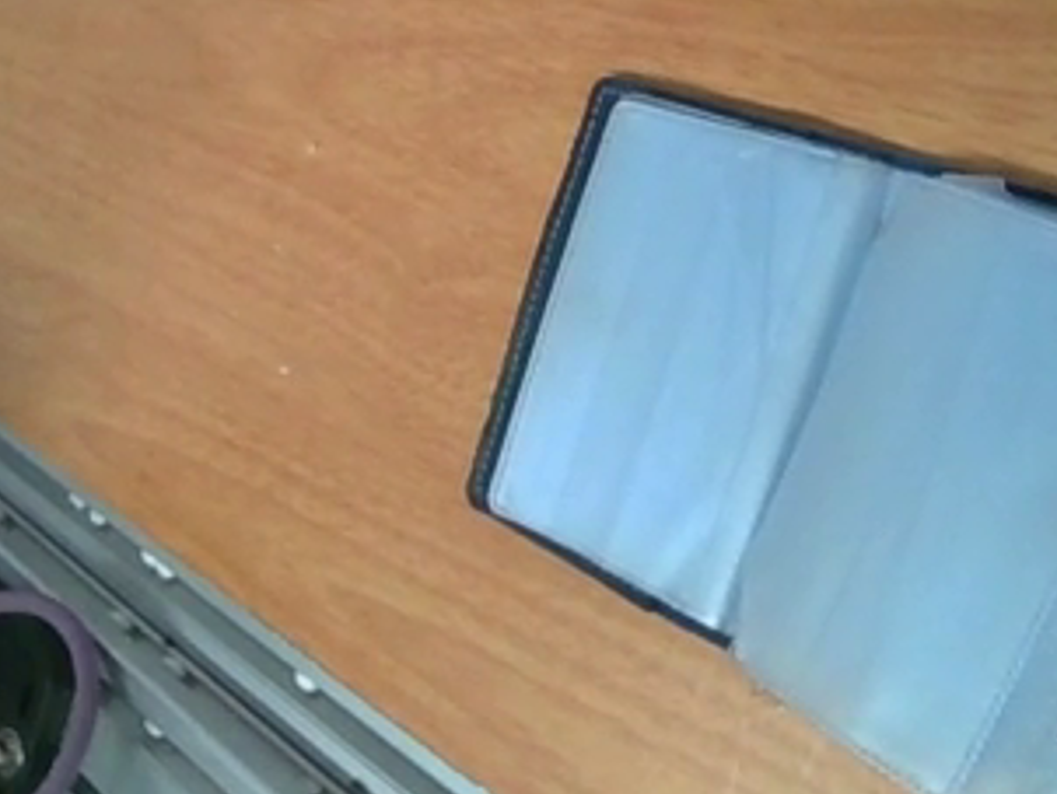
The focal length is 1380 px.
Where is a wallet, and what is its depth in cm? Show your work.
Pixel: (911, 424)
Edge pixels: (864, 754), (1019, 183)
Size in the image = √((1019 - 864)² + (754 - 183)²) = 592 px
Physical size ≈ 10.2 cm
Depth = focal length × physical size / size in the image = 1380 × 10.2 / 592 = 23.8 cm
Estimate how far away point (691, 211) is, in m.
0.284
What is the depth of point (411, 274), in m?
0.350
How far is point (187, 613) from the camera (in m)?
0.397
